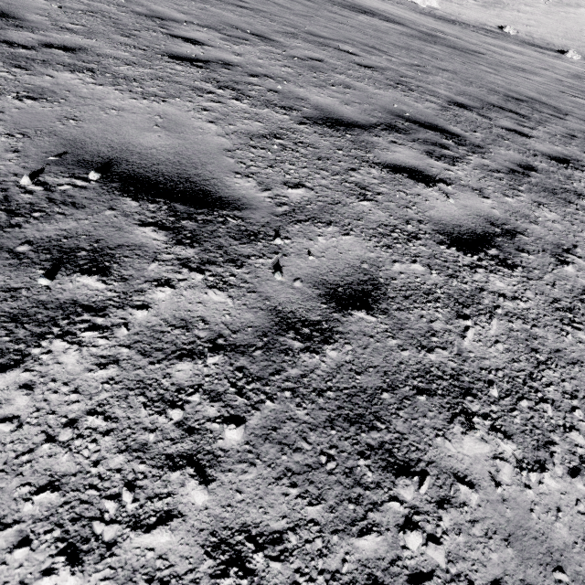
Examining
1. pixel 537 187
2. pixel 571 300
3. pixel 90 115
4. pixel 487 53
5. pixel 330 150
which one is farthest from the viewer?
pixel 487 53

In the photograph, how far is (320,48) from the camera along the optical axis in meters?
6.30

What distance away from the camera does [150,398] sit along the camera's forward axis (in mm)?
1060

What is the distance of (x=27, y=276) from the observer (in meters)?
1.28

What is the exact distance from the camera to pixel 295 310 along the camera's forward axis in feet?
4.83

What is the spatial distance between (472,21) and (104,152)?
150 ft

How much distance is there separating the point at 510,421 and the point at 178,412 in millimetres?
1433

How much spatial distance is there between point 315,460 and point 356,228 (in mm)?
1524

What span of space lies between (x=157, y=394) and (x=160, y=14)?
22.5 feet

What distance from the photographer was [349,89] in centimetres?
463

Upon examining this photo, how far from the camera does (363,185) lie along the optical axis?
2.56 metres

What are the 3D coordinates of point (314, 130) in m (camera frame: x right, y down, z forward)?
(0.24, -1.75, 3.15)

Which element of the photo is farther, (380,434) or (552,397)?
(552,397)

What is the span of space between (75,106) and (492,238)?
11.7 ft

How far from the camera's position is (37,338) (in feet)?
3.67

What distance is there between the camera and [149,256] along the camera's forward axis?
1.49 metres

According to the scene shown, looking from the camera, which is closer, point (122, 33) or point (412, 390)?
point (412, 390)

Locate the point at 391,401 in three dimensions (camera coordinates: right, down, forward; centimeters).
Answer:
(43, 47, 126)

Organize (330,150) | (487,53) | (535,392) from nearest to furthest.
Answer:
1. (535,392)
2. (330,150)
3. (487,53)

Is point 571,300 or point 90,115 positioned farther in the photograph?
point 90,115

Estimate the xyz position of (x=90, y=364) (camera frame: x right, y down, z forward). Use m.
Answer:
(-0.76, 0.27, 1.10)

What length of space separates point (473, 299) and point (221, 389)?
1627mm

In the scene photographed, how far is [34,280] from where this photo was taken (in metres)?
1.27
